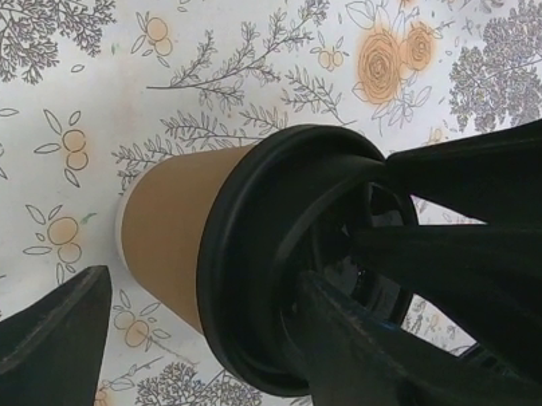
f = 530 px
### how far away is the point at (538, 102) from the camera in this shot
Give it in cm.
Somewhere near 47.2 cm.

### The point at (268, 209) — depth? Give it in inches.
About 5.9 in from the camera.

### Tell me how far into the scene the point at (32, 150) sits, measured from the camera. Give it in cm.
About 19.4 cm.

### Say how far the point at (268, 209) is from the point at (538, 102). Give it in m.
Looks like 0.401 m.

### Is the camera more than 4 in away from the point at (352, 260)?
yes

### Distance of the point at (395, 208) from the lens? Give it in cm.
It's 17.7 cm away.

